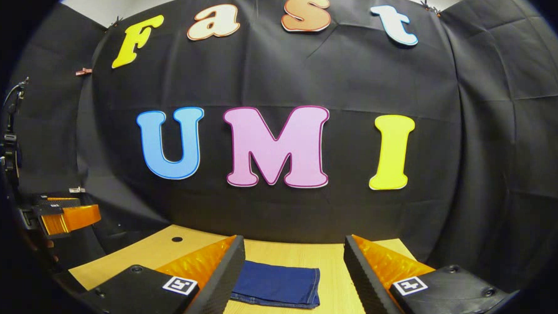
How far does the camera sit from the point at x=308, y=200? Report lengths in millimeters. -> 735mm from the camera.
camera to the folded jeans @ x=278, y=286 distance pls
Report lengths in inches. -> Roughly 19.5in.
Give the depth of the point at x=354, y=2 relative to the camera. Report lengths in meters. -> The camera is 0.584m from the point at x=354, y=2.
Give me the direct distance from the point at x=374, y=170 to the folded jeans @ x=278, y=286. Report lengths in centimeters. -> I'd say 56.5cm.
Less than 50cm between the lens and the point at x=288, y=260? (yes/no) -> no
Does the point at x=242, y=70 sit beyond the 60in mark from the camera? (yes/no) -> no
